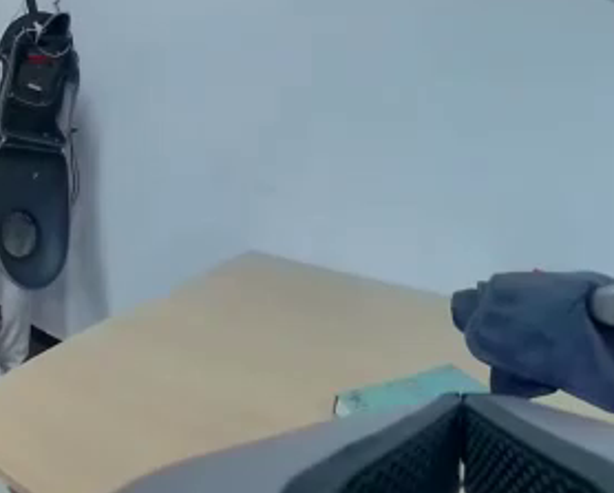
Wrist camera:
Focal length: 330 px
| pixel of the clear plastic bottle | Not in the image. |
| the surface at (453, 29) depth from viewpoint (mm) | 990 |
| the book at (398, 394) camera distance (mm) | 466 |
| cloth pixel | (553, 332) |
